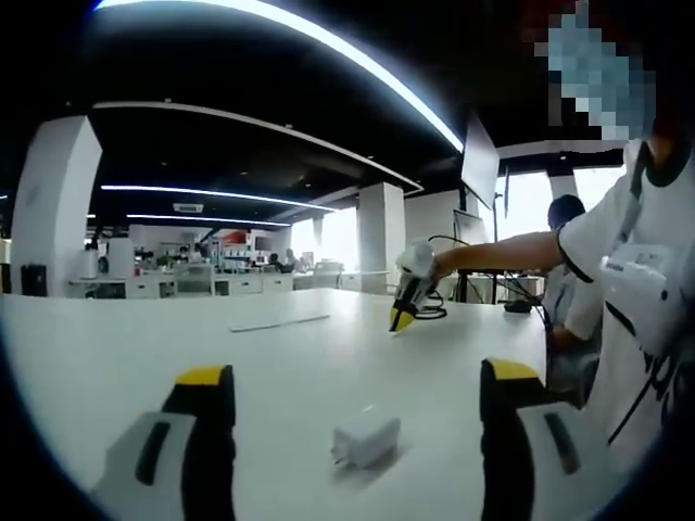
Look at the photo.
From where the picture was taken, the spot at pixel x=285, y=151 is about 141 inches away.
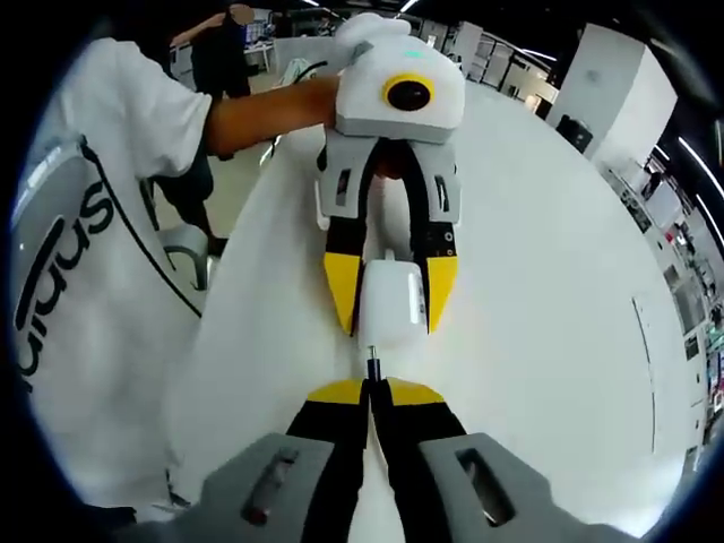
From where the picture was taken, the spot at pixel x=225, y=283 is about 6 inches away.
